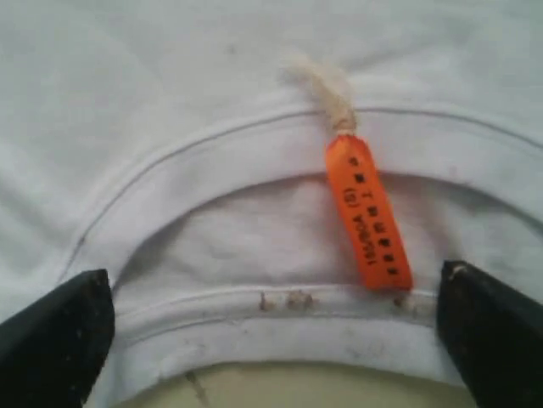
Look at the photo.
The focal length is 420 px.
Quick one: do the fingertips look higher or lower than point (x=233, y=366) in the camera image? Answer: higher
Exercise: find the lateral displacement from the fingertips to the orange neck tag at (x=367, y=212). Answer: right: 2.4 centimetres
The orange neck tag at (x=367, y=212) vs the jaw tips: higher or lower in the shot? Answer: higher
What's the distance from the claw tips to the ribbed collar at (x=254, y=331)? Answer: ~1.6 centimetres
